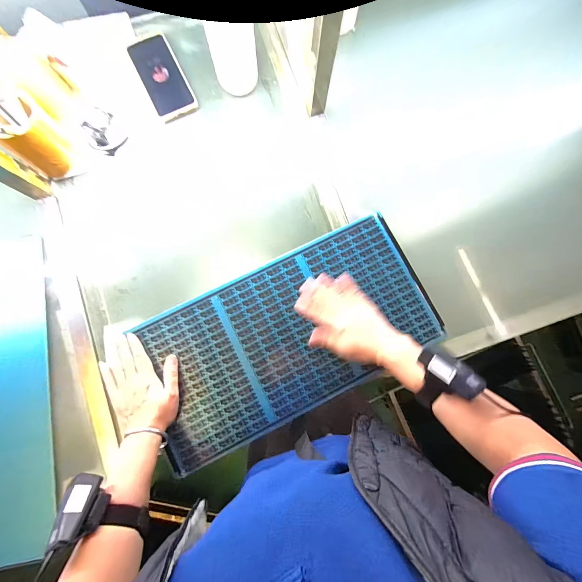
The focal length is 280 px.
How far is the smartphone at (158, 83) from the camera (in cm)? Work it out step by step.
Edge pixels: (142, 38), (181, 116)
Actual size parallel to the image plane ~ 16.1 cm
Apparent size = sqrt((181 - 142)**2 + (116 - 38)**2) = 87 px
Distance from the camera = focal length * actual size / apparent size = 280 * 16.1 / 87 = 51.8 cm
